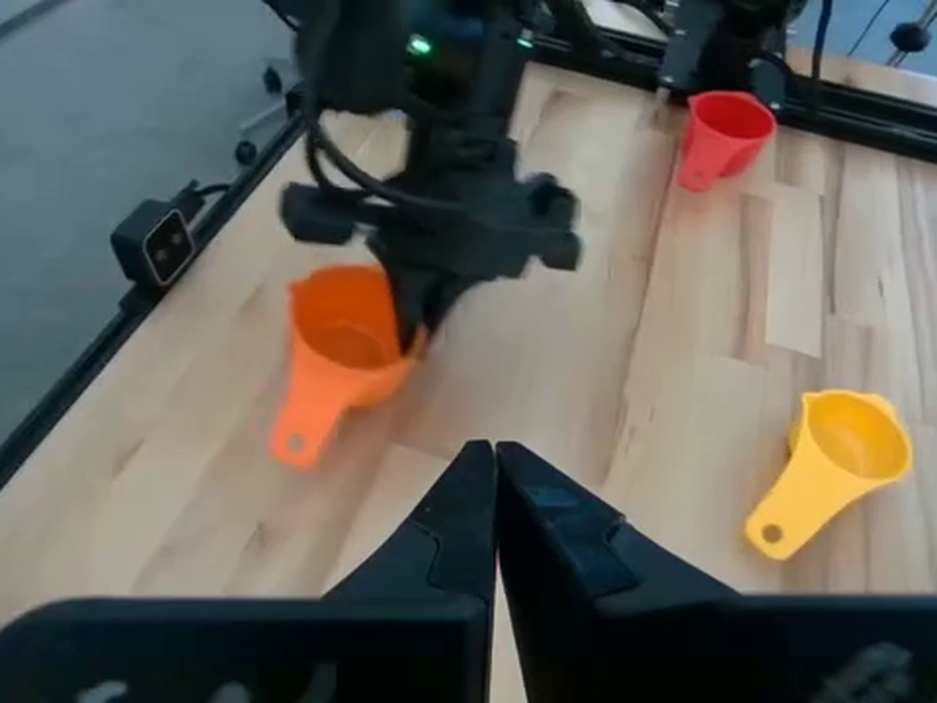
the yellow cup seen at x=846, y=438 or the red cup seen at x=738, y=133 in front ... yellow cup
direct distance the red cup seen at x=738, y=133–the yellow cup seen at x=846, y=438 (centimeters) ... 32
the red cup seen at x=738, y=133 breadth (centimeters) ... 7
